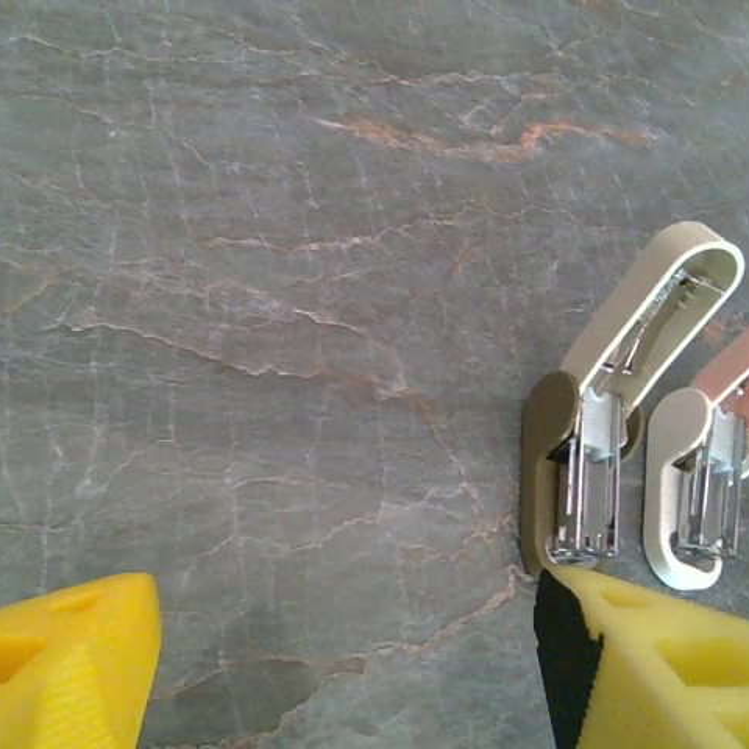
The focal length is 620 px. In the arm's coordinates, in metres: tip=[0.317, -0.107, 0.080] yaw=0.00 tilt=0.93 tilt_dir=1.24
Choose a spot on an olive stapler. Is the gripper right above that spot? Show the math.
Olive stapler: at (610, 423)
Where the gripper would land: (238, 618)
Error right in the image ≈ 0.110 m
Error up in the image ≈ 0.057 m
Image right, in the arm's axes = (cos(yaw), sin(yaw)) = (cos(0.00), sin(0.00)) = (1.000, 0.000)
Image up, in the arm's axes = (-sin(yaw), cos(yaw)) = (0.000, 1.000)
Move = error right × image right + error up × image up = 0.110 × (1.000, 0.000) + 0.057 × (0.000, 1.000) = (0.110, 0.057) m
New position = tip + move = (0.317, -0.107) + (0.110, 0.057) = (0.427, -0.050) m
Distance to move = √(0.110² + 0.057²) = 0.124 m
Lined up (within 0.02 m)? 0.124 ≥ 0.02, so no
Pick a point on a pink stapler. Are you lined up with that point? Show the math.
Pink stapler: at (731, 454)
Where the gripper would land: (238, 618)
Error right in the image ≈ 0.163 m
Error up in the image ≈ 0.052 m
Image right, in the arm's axes = (cos(yaw), sin(yaw)) = (cos(0.00), sin(0.00)) = (1.000, 0.000)
Image up, in the arm's axes = (-sin(yaw), cos(yaw)) = (0.000, 1.000)
Move = error right × image right + error up × image up = 0.163 × (1.000, 0.000) + 0.052 × (0.000, 1.000) = (0.163, 0.052) m
New position = tip + move = (0.317, -0.107) + (0.163, 0.052) = (0.480, -0.055) m
Distance to move = √(0.163² + 0.052²) = 0.171 m
Lined up (within 0.02 m)? 0.171 ≥ 0.02, so no
